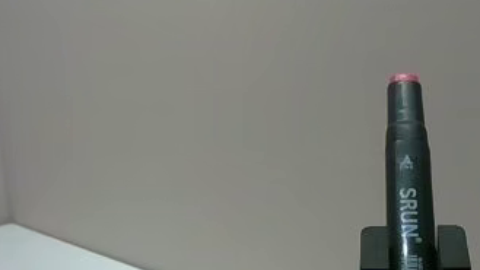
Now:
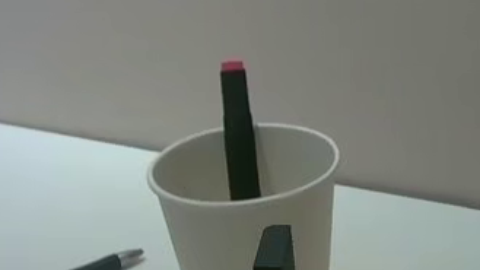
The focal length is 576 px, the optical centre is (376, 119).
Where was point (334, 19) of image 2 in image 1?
out of view
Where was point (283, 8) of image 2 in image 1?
[463, 174]
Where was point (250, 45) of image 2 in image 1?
hidden
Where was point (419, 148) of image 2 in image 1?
out of view
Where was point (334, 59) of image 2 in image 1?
out of view
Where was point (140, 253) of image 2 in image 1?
out of view
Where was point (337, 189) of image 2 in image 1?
out of view
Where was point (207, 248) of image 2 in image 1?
out of view
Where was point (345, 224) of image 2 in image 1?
out of view
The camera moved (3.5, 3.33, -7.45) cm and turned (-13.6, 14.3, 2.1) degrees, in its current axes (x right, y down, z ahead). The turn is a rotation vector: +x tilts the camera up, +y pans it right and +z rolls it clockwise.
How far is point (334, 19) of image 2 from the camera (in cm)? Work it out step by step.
Same point in image 1: out of view, so can't triangulate
Depth ~ 44.1 cm
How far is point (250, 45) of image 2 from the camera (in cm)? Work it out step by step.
Same point in image 1: hidden, so can't triangulate
Depth ~ 48.1 cm
